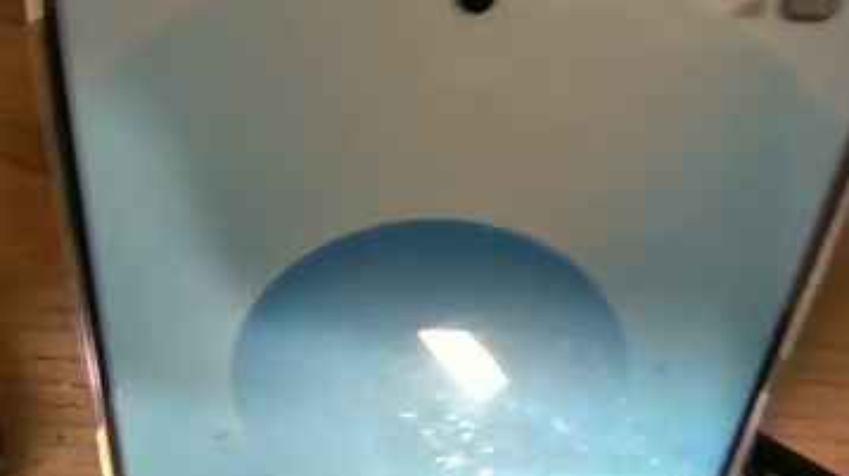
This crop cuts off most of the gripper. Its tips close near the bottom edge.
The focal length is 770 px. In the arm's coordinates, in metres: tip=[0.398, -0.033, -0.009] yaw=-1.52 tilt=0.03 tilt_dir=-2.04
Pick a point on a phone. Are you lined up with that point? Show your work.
Phone: pixel (461, 140)
Spot straight below the gripper: (339, 472)
Error right in the picture ≈ 0.011 m
Error up in the picture ≈ 0.046 m
Picture right, in the arm's axes = (cos(yaw), sin(yaw)) = (cos(-1.52), sin(-1.52)) = (0.051, -0.999)
Picture up, in the arm's axes = (-sin(yaw), cos(yaw)) = (0.999, 0.051)
Move = error right · picture right + error up · picture up = 0.011 · (0.051, -0.999) + 0.046 · (0.999, 0.051) = (0.047, -0.009) m
New position = tip + move = (0.398, -0.033) + (0.047, -0.009) = (0.445, -0.042) m
Distance to move = √(0.047² + (-0.009)²) = 0.048 m
Lined up (within 0.02 m)? 0.048 ≥ 0.02, so no
